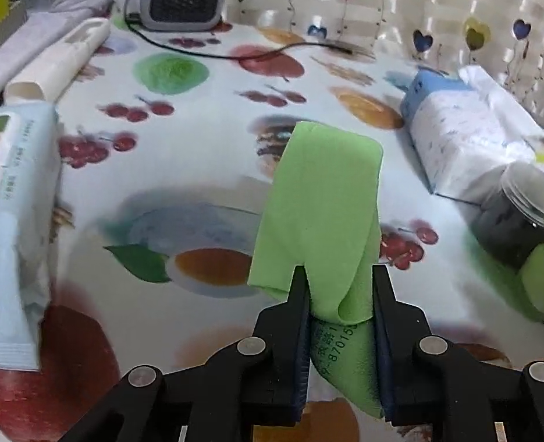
[INFO] the folded green cloth at column 318, row 219 depth value: 12.0 cm
[INFO] the spot at column 306, row 324 range from camera: 9.5 cm
[INFO] the spot at column 73, row 13 distance from viewpoint: 45.4 cm
[INFO] range to the spot at column 322, row 366: 9.4 cm
[INFO] the spot at column 283, row 18 depth: 56.7 cm
